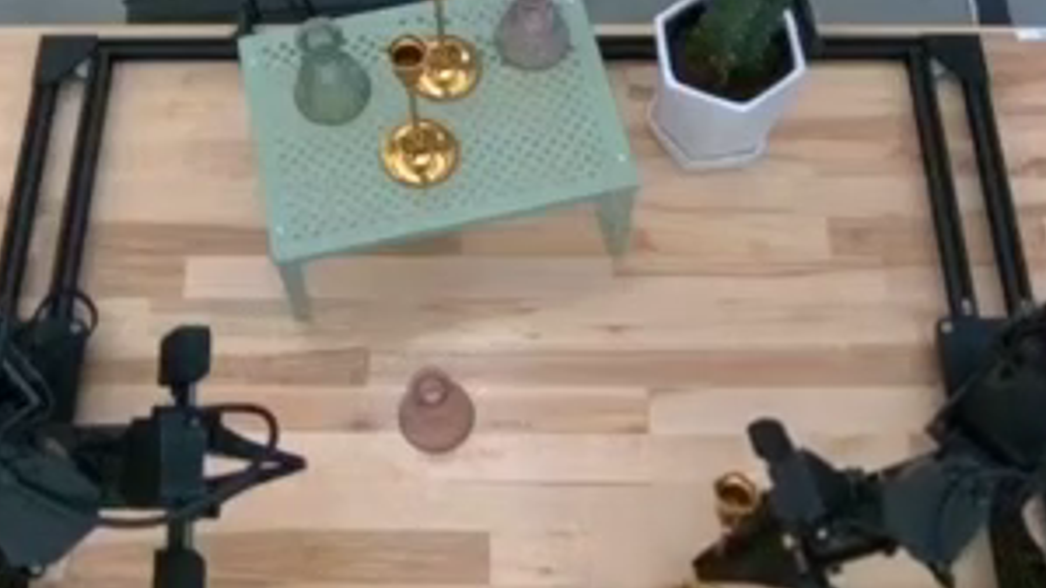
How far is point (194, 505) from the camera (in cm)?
72.0
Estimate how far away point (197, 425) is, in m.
0.74
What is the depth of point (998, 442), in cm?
78.8
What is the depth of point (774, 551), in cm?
81.4
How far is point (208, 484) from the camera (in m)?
0.72
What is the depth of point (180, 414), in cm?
74.9
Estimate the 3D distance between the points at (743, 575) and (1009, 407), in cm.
23.0
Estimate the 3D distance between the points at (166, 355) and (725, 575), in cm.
44.9
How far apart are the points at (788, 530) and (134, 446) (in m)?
0.49
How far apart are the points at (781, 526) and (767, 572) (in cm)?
3.5
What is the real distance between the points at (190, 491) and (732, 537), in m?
0.41
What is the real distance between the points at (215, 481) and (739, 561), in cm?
39.4
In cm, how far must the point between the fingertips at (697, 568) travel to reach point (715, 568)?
1.8
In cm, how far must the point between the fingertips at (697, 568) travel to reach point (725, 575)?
2.2
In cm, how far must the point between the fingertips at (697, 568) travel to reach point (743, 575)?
3.5
